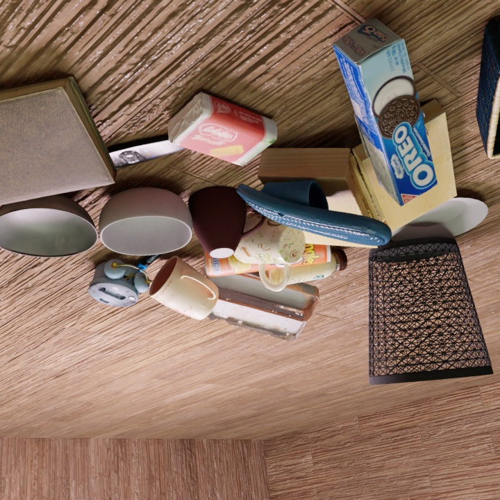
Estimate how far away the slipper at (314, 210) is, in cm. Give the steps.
Opposite edges: (239, 185), (392, 235)
Real size across the view ≈ 20.9 cm
Apparent size = √((392 - 239)² + (235 - 185)²) = 161 px
Focal length ≈ 640 px
Depth = focal length × real size / apparent size = 640 × 20.9 / 161 = 83.1 cm
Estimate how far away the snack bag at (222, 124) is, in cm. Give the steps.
Opposite edges: (176, 113), (266, 148)
Real size across the view ≈ 11.7 cm
Apparent size = √((266 - 176)² + (148 - 113)²) = 97 px
Depth = focal length × real size / apparent size = 640 × 11.7 / 97 = 77.2 cm
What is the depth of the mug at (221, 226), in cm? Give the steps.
Opposite edges: (218, 186), (219, 258)
Real size across the view ≈ 10.8 cm
Apparent size = √((219 - 218)² + (258 - 186)²) = 72 px
Depth = focal length × real size / apparent size = 640 × 10.8 / 72 = 96.0 cm
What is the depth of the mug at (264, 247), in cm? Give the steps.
Opposite edges: (290, 227), (266, 288)
Real size across the view ≈ 10.2 cm
Apparent size = √((290 - 266)² + (288 - 227)²) = 66 px
Depth = focal length × real size / apparent size = 640 × 10.2 / 66 = 98.9 cm
